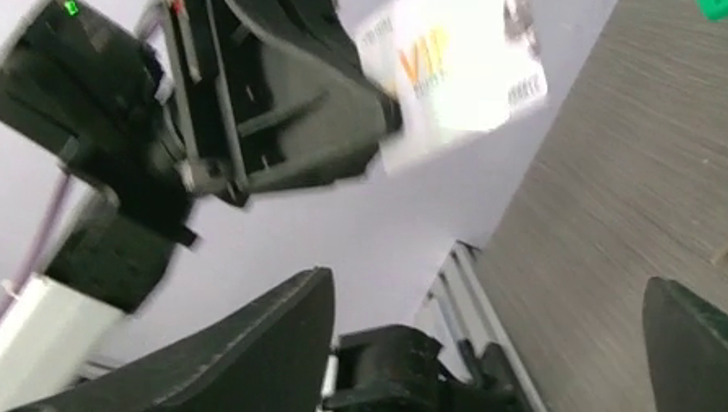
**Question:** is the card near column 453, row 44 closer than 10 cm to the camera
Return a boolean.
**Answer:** False

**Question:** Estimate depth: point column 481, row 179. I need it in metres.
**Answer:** 0.808 m.

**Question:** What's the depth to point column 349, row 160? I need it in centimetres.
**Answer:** 26.8 cm.

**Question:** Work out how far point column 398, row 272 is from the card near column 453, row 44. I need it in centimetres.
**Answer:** 64.6 cm.

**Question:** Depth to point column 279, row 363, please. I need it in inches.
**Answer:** 4.6 in.

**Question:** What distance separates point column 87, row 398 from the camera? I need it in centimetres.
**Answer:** 8.9 cm.

